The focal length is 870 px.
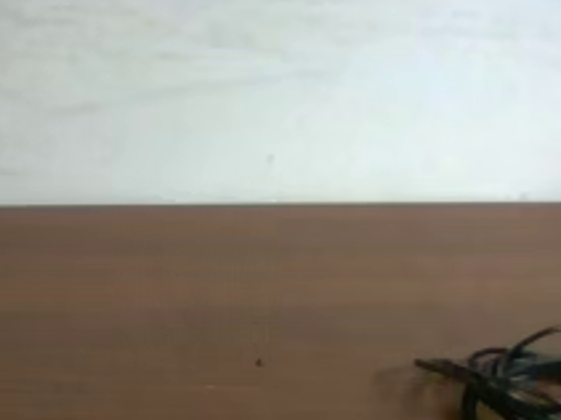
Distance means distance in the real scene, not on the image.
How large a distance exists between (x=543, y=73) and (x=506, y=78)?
0.026 m

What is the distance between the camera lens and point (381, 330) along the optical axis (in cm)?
49.0

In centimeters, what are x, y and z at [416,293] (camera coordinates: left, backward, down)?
(-7.8, -53.8, 5.1)

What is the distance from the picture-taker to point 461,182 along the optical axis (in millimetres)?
672

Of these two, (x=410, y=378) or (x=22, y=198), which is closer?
(x=410, y=378)

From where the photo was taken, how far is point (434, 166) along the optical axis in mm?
663

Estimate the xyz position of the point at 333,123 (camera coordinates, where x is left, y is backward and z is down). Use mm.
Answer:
(-34, -633, -59)

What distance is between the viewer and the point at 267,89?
0.612 metres

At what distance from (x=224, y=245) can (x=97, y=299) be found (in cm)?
10.9

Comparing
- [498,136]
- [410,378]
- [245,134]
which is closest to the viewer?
[410,378]

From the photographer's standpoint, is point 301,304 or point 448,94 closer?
point 301,304

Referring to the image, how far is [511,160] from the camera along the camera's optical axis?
67.4 cm

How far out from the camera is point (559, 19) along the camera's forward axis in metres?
0.641

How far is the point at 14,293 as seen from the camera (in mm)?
489

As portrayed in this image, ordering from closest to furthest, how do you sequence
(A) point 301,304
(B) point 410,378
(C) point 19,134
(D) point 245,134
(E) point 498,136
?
(B) point 410,378, (A) point 301,304, (C) point 19,134, (D) point 245,134, (E) point 498,136

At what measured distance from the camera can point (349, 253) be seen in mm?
581

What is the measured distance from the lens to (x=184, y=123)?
23.93 inches

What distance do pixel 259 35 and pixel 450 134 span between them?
0.158 meters

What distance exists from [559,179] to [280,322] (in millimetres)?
296

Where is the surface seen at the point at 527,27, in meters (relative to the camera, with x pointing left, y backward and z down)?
(-0.161, -0.638, -0.119)

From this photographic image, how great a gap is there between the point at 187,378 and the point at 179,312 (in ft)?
0.223

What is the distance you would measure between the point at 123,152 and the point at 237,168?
8.3 cm

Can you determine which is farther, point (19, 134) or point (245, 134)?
point (245, 134)
